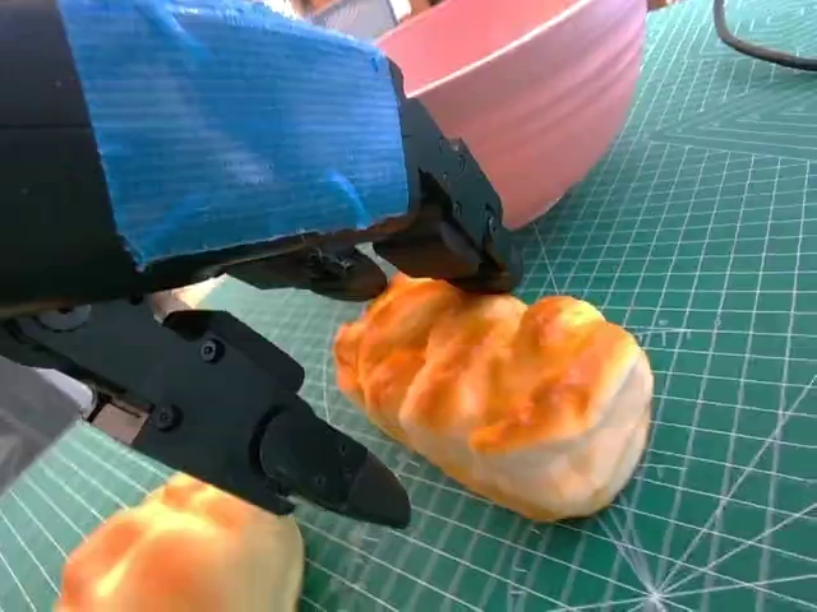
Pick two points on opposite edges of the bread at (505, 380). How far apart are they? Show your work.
Real span ≈ 9.2 cm
Opposite edges: (381, 297), (636, 468)
Apparent span = √((636 − 381)² + (468 − 297)²) = 307 px
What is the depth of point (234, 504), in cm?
15.4
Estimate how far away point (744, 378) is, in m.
0.146
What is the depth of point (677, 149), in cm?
25.5
